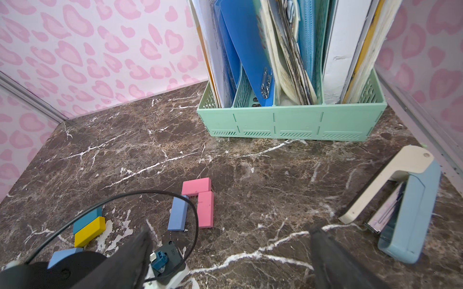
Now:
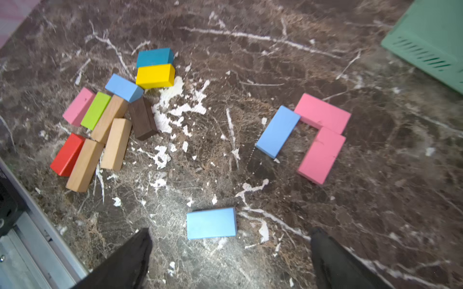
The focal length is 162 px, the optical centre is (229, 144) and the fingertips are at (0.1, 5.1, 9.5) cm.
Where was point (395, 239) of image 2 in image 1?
[261, 227]
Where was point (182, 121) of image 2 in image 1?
[118, 249]
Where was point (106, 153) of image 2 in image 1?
out of view
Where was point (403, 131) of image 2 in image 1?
[238, 168]
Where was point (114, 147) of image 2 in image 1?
out of view
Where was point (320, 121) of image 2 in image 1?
[196, 191]
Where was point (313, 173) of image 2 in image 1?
[204, 222]
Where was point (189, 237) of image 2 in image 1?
out of view
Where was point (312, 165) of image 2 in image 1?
[201, 218]
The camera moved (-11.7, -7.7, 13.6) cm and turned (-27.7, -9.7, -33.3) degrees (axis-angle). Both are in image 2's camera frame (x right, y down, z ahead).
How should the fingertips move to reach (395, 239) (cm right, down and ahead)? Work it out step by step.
Match in image 1: (261, 227)
Lens distortion: small
Corrected for the turn = (261, 227) rotated by (27.7, 9.7, 33.3) degrees = (258, 158)
Parallax in x = 258 - 395 = -137 px
Pixels from centre = 258 - 229 = 29 px
Depth = (focal length * move right - pixels from centre * move ahead) / parallax = (162 * (-11.7) - 29 * 13.6) / (-137) = (-1895.4 - 394.4) / (-137) = -2289.8 / (-137) = 16.7 cm
Right of the camera ≈ 17.2 cm
Down from the camera ≈ 9.2 cm
Offset = (right, down, depth) - fingertips = (17.2, 9.2, 16.7) - (0.1, 5.1, 9.5) = (17.1, 4.1, 7.2) cm
If I closed now, would that point be between the fingertips? no
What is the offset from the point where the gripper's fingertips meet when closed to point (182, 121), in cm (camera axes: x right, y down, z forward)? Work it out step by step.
Match in image 1: (118, 249)
Lens distortion: small
Corrected for the turn = (118, 249) rotated by (27.7, 9.7, 33.3) degrees = (149, 103)
Parallax in x = 149 - 182 = -33 px
Pixels from centre = 149 - 229 = -80 px
Depth = (focal length * move right - pixels from centre * move ahead) / parallax = (162 * (-11.7) - (-80) * 13.6) / (-33) = (-1895.4 - (-1088)) / (-33) = -807.4 / (-33) = 24.5 cm
Right of the camera ≈ -7.1 cm
Down from the camera ≈ -3.3 cm
Offset = (right, down, depth) - fingertips = (-7.1, -3.3, 24.5) - (0.1, 5.1, 9.5) = (-7.2, -8.4, 15.0) cm
If I closed now, would that point be between the fingertips? no
